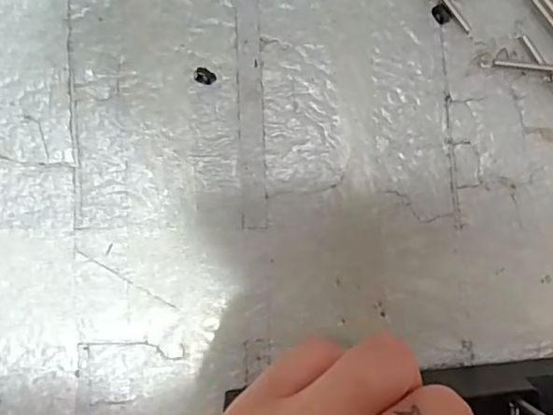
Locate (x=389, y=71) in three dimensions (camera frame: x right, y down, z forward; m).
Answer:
(0.042, -0.051, 0.217)

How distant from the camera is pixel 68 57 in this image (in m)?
0.212

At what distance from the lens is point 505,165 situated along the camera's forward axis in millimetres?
219

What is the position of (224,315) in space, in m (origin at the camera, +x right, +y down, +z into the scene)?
(-0.019, 0.039, 0.210)

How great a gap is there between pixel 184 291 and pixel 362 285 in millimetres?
66

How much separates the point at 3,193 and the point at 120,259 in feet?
0.161

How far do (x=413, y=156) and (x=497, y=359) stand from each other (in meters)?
0.082

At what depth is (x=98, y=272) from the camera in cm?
20.8

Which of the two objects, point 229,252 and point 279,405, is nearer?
point 279,405

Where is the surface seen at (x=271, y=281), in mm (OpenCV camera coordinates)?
(-2, 27, 212)

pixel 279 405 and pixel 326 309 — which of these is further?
pixel 326 309

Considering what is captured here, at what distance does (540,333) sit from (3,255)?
199 mm

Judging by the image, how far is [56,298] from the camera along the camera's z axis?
0.681ft

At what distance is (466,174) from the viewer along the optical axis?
219 mm

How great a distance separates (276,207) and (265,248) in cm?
1.6

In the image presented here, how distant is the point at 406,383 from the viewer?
158 millimetres

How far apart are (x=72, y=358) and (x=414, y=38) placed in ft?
0.568

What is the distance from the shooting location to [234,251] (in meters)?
0.211

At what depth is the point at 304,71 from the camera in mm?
216

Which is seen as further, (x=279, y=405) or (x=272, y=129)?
(x=272, y=129)

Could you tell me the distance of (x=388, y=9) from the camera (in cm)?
22.0
